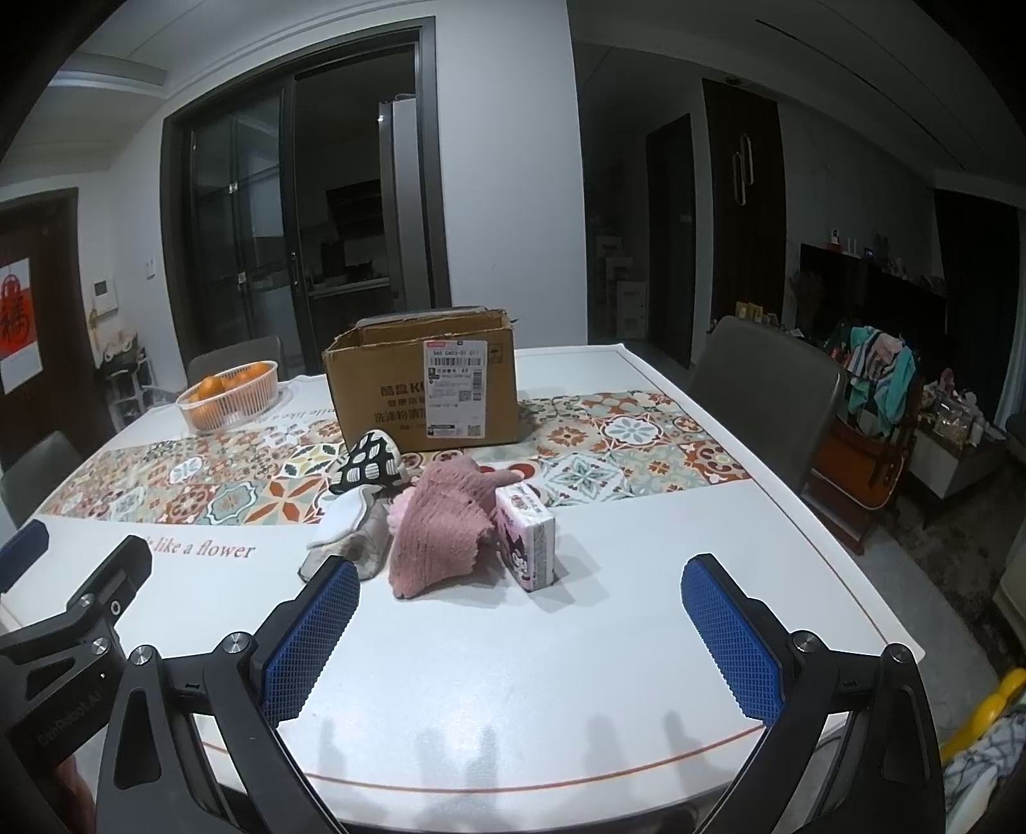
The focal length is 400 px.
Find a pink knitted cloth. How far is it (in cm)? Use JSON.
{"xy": [447, 519], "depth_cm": 28.8}
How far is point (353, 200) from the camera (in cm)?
297.4
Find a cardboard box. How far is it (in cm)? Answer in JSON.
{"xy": [433, 380], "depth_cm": 45.4}
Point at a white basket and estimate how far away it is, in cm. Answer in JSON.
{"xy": [218, 412], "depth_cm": 60.9}
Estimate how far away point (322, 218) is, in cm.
300.7
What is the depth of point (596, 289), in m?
3.536
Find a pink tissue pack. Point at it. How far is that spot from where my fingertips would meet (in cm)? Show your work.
Where the fingertips would meet: at (521, 551), depth ≈ 12.9 cm
Pink tissue pack: at (525, 522), depth ≈ 26.5 cm
Ahead = object depth − fingertip depth = 26.5 − 12.9 = 13.6 cm
Right of the fingertips ≈ 0.4 cm
Down from the fingertips ≈ 1.8 cm
Total distance = √(ahead² + right² + down²) = √(13.6² + 0.4² + 1.8²) = 13.7 cm
